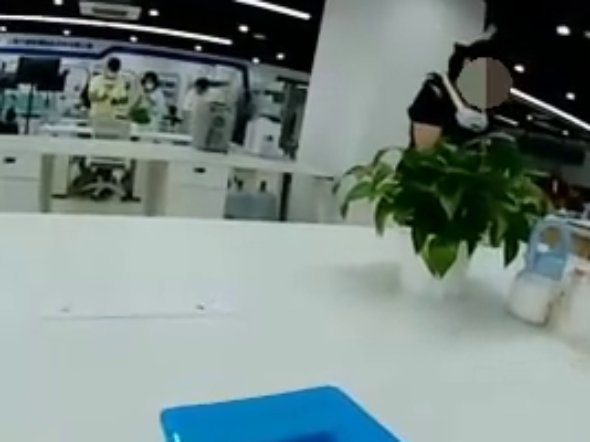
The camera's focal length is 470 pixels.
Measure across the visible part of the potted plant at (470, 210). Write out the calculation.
Actual size ≈ 34.8 cm
Endpoints: (373, 222), (547, 201)
Size in pixels = √((547 − 373)² + (222 − 201)²) = 175 px
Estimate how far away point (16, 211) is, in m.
2.21
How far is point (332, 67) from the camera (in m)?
3.62
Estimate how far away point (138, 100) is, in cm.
488.5
